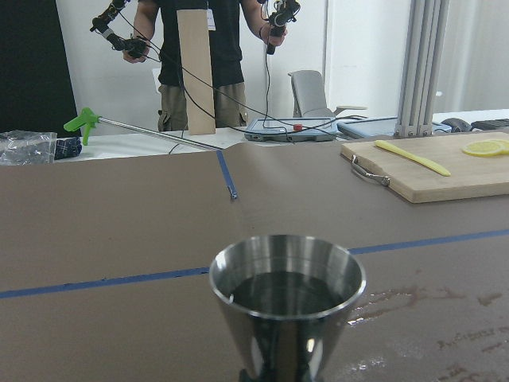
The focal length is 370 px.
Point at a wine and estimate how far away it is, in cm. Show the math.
Position in the image: (286, 294)
Edge pixels: (231, 293), (334, 293)
Size in pixels = 334 - 231 = 103 px
Physical size ≈ 5.4 cm
Depth = focal length * physical size / size in pixels = 370 * 5.4 / 103 = 19.4 cm
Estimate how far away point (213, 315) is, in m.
0.28
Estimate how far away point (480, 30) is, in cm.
231.2
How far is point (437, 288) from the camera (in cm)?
30.4
